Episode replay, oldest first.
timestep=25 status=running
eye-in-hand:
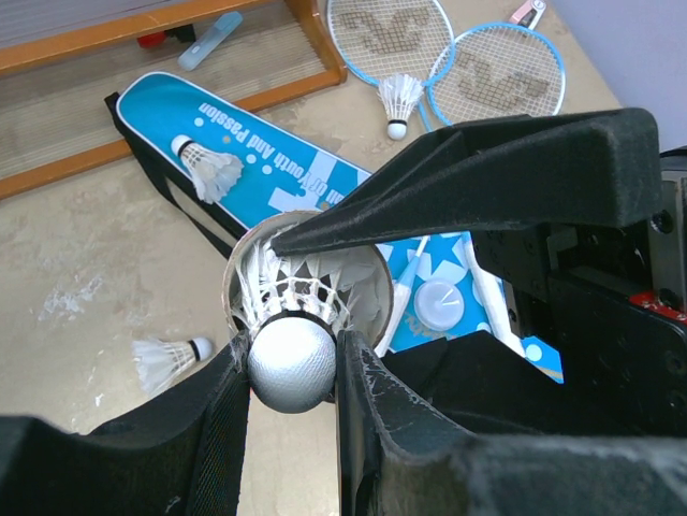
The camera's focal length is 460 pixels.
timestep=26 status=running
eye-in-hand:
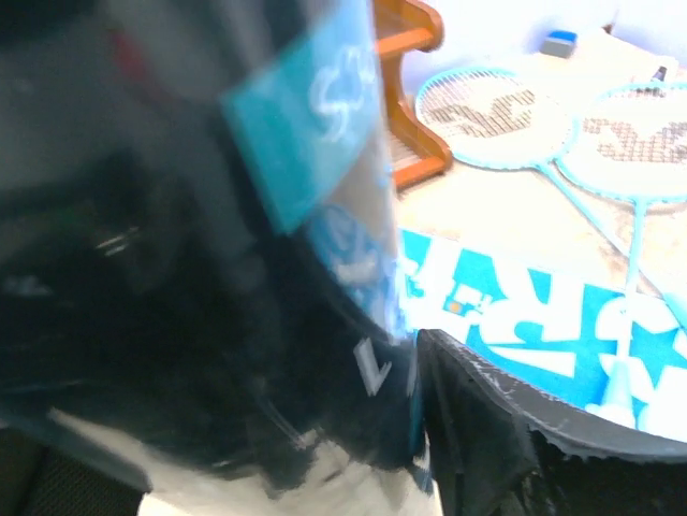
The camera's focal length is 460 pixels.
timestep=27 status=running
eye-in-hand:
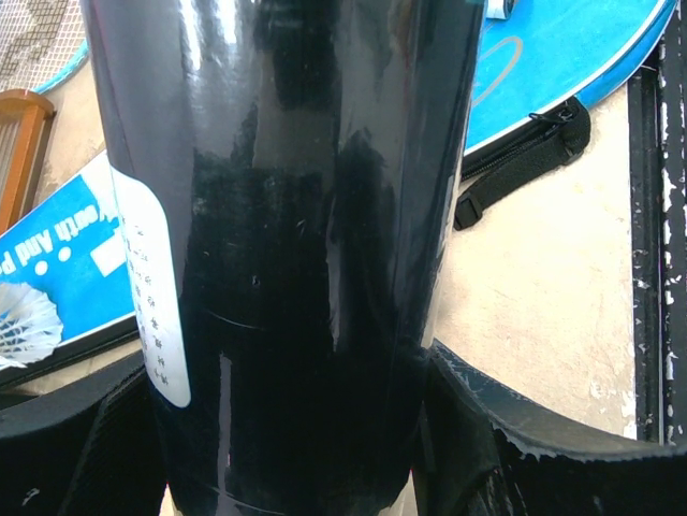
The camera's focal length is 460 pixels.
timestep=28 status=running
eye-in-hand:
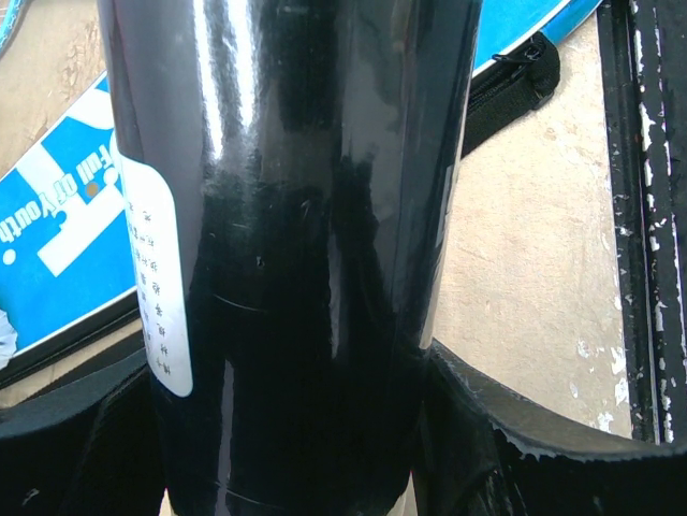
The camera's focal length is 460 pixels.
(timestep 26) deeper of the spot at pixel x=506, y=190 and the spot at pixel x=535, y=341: spot at pixel x=506, y=190
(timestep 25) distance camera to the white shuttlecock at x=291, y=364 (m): 0.124
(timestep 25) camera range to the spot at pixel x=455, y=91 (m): 0.714
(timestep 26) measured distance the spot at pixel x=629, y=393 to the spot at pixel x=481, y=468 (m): 0.342
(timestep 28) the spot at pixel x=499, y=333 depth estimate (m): 0.247
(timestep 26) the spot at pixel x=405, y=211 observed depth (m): 0.530
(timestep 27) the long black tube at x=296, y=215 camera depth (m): 0.064
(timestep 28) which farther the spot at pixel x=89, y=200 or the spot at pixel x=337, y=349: spot at pixel x=89, y=200
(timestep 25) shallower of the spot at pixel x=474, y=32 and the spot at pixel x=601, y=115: spot at pixel x=601, y=115
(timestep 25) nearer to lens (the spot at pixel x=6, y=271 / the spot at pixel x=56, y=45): spot at pixel x=56, y=45
